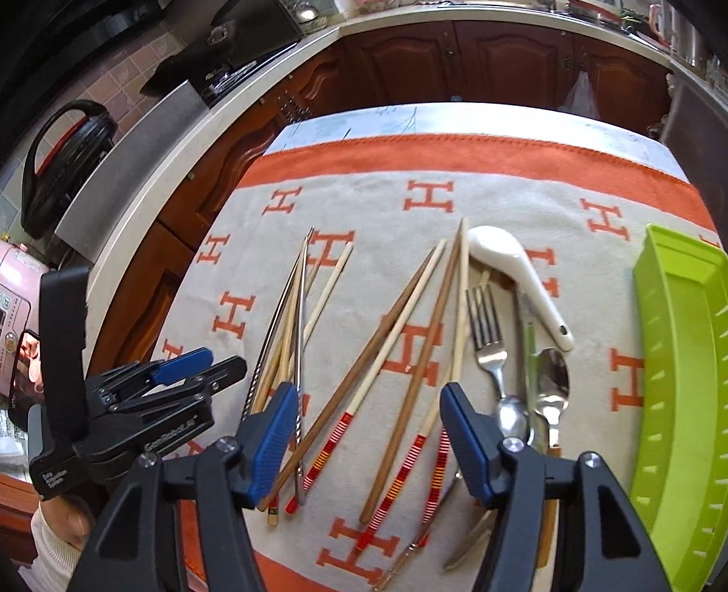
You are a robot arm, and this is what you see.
Query: Which is further off, pixel (576, 296) or pixel (333, 156)?
Result: Pixel (333, 156)
Query: Please report the distance between the lens and pixel (541, 123).
Result: About 27.6 centimetres
Query: distance from camera to pixel (381, 355)?
Result: About 19.6 centimetres
Query: Can you estimate how far pixel (576, 212) is from pixel (576, 296)?
Result: About 9.0 centimetres
Query: What's the depth of pixel (576, 212) in this frame?
Result: About 20.2 centimetres
Query: From where the camera stands, is pixel (328, 233) or pixel (428, 90) closer?
Result: Pixel (328, 233)
